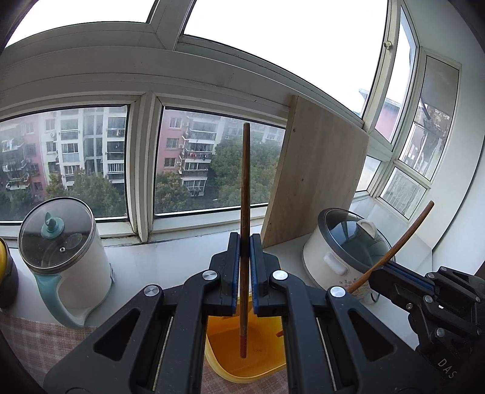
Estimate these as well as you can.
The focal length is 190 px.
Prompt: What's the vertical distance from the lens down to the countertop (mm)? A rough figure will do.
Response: 364

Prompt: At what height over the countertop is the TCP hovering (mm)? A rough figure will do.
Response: 274

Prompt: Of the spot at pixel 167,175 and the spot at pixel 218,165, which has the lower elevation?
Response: spot at pixel 167,175

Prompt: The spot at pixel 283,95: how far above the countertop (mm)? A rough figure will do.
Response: 397

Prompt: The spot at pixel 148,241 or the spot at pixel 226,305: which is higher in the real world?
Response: spot at pixel 226,305

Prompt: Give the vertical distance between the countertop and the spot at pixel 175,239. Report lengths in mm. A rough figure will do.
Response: 0

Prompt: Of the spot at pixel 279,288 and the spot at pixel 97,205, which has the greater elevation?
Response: spot at pixel 279,288

